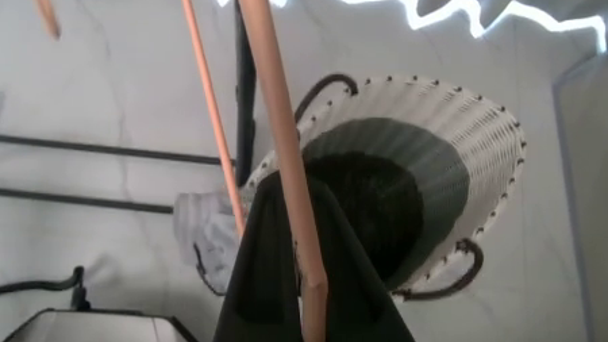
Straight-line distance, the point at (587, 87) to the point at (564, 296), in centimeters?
I'd say 55.9 cm.
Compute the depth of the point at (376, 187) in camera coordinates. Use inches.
Depth: 43.5 in.
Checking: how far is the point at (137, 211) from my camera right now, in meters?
Maybe 1.071 m.
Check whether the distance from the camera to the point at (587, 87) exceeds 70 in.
No.
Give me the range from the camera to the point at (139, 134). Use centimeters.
It's roughly 114.1 cm from the lens.
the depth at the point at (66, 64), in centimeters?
It's about 117.2 cm away.
